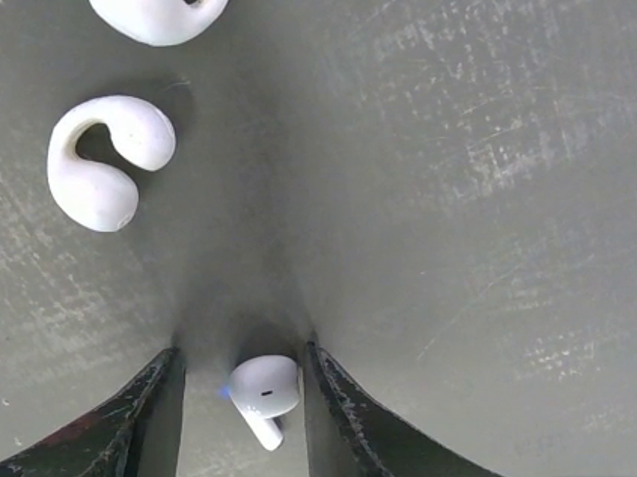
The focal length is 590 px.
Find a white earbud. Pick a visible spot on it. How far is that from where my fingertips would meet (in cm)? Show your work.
Where the fingertips would meet: at (244, 359), depth ≈ 14.9 cm
White earbud: at (97, 194), depth ≈ 11.8 cm
Ahead = object depth - fingertip depth = 11.8 - 14.9 = -3.1 cm
Right of the fingertips ≈ -2.9 cm
Down from the fingertips ≈ -3.7 cm
Total distance = √(ahead² + right² + down²) = √((-3.1)² + (-2.9)² + (-3.7)²) = 5.6 cm
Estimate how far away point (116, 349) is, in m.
0.150
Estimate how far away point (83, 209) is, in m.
0.118
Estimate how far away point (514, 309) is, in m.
0.142
